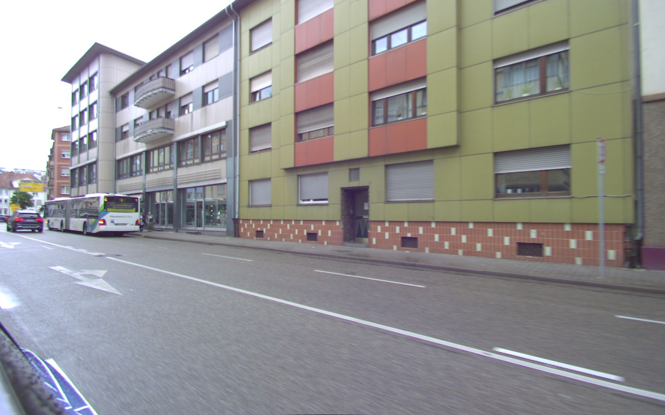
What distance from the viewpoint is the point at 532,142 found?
35.0 ft

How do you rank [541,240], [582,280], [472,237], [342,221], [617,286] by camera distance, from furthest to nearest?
[342,221]
[472,237]
[541,240]
[582,280]
[617,286]

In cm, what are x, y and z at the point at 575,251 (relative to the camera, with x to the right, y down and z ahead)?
(715, 128, 997)

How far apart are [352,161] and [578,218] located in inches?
331

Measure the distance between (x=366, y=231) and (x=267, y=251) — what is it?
453 centimetres

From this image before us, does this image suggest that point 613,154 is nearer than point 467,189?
Yes

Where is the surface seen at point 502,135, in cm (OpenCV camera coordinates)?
(570, -224, 1125)

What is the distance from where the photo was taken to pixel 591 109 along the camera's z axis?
975cm

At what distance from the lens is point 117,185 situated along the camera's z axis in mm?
34987

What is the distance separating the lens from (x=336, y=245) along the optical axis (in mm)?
15820

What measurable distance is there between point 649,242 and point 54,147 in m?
93.1

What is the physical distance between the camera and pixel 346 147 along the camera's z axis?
49.7 ft

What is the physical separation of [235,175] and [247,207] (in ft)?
7.65

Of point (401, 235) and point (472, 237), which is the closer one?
point (472, 237)

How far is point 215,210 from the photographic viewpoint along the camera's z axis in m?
28.9

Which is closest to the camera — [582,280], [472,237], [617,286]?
[617,286]

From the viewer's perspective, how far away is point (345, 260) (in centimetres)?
1221

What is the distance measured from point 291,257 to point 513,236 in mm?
7514

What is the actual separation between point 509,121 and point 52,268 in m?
14.0

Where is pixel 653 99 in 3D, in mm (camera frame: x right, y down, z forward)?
(8465, -2704, 8970)

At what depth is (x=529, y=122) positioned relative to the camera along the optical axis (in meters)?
10.7

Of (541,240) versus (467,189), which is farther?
(467,189)

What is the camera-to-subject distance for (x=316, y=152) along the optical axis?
16.4 metres
